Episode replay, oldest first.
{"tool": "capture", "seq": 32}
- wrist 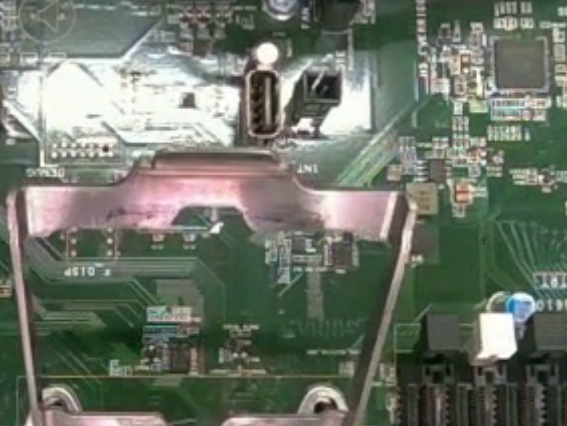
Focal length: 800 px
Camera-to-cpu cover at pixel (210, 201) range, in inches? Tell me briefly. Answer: Roughly 6.7 inches.
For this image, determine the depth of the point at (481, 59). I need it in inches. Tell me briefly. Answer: I'd say 7.4 inches.
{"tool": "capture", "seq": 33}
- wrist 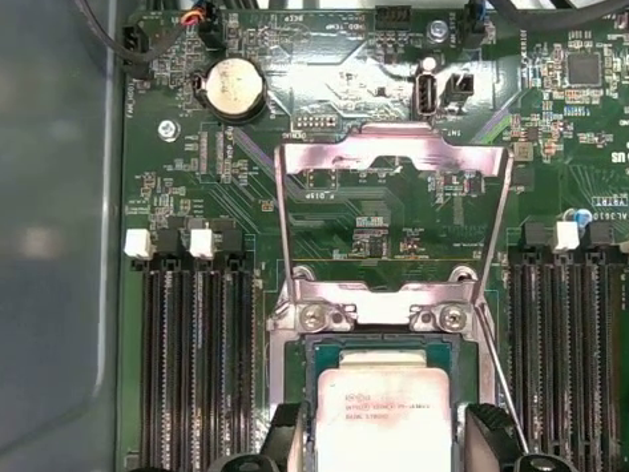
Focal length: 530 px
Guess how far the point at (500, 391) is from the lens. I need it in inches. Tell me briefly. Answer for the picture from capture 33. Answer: 6.9 inches from the camera.
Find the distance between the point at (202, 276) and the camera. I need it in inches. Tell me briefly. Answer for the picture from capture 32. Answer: Its depth is about 6.6 inches.
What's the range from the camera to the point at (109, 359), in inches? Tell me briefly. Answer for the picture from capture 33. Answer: Close to 7.2 inches.
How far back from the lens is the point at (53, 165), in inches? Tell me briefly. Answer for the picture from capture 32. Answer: Estimated at 6.6 inches.
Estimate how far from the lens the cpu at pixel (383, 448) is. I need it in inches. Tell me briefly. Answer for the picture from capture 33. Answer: It's about 6.7 inches away.
